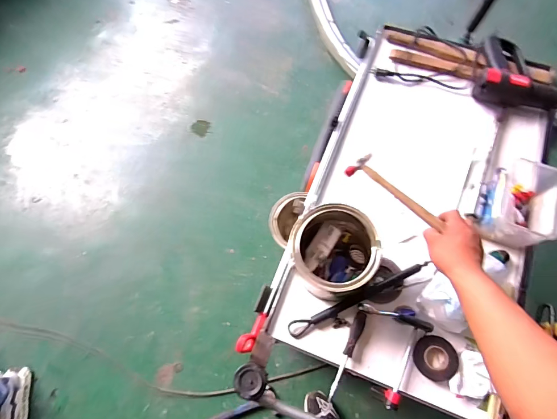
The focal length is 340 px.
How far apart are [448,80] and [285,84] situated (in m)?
0.964

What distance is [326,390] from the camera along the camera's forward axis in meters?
1.265

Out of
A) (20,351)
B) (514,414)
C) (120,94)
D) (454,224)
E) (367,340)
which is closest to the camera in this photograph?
(514,414)

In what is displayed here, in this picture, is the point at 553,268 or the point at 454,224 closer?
the point at 454,224

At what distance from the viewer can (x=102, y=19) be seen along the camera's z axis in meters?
1.913

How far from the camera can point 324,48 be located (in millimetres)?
1748

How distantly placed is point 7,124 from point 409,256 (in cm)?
199.7

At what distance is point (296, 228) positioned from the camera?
0.614m

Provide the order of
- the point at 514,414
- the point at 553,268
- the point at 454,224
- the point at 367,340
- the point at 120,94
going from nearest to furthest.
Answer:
the point at 514,414, the point at 454,224, the point at 367,340, the point at 553,268, the point at 120,94

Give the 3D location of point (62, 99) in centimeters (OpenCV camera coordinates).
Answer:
(-111.7, -56.8, 173.7)

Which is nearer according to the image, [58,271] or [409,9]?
[58,271]

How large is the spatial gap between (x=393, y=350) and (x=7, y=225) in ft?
5.554

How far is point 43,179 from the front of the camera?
1.590m

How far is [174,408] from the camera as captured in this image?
1.259 m

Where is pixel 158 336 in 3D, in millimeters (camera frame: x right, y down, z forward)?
(-485, 510, 1356)

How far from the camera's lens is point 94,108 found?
5.649ft

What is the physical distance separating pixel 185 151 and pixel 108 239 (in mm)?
529

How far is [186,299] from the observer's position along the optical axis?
55.70 inches

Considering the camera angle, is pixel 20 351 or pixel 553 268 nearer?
pixel 20 351

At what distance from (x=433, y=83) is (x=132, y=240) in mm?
1315

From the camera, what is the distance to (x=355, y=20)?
77.24 inches

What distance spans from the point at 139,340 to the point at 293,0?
1.825 meters

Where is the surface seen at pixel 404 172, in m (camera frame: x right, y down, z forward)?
(0.311, -0.090, 0.828)
